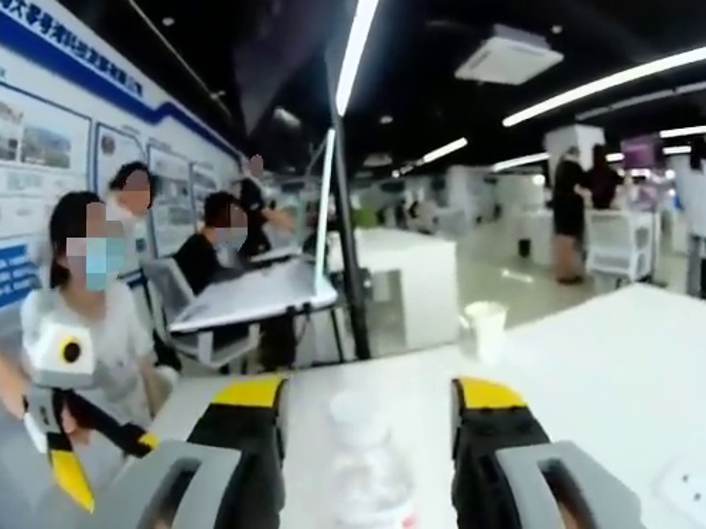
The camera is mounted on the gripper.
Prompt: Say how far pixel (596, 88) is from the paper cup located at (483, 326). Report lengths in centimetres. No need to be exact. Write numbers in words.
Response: Four hundred twenty-six centimetres.

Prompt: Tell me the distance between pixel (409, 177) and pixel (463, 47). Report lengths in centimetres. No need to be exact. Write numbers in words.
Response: Two hundred thirty-three centimetres.

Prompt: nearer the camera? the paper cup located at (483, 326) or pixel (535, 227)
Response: The paper cup located at (483, 326).

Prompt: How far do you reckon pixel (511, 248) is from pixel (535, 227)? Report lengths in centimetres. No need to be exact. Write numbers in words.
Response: Sixty centimetres.

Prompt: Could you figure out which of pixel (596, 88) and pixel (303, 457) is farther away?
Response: Pixel (596, 88).

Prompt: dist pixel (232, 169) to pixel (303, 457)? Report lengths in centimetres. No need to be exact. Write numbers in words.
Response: Five hundred thirty-two centimetres.

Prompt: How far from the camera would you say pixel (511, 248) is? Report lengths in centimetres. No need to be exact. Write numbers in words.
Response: Four hundred twenty centimetres.

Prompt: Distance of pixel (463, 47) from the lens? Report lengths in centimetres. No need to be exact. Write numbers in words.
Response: Two hundred thirty-two centimetres.

